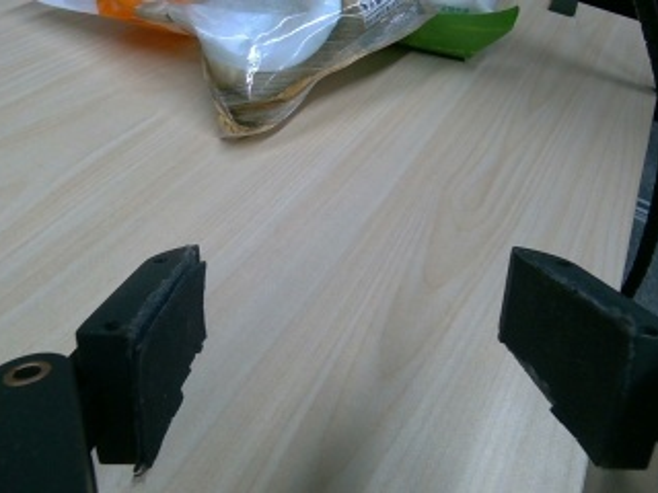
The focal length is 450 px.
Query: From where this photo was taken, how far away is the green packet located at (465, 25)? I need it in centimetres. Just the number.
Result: 26.3
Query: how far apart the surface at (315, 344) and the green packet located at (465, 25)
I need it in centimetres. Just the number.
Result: 21.3
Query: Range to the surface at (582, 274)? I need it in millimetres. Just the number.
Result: 87
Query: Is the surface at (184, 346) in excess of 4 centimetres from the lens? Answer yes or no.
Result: yes
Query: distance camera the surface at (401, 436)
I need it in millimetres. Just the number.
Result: 144
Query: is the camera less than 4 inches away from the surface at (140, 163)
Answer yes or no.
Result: no
